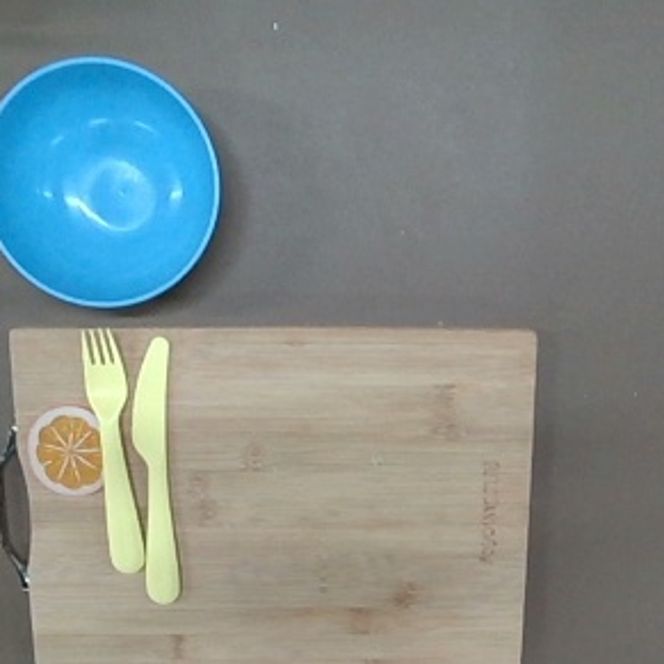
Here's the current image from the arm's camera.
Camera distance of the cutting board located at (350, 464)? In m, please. roughly 0.571 m
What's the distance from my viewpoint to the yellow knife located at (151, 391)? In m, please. roughly 0.558 m
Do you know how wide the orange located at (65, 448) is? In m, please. roughly 0.048 m
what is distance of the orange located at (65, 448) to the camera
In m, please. roughly 0.565 m
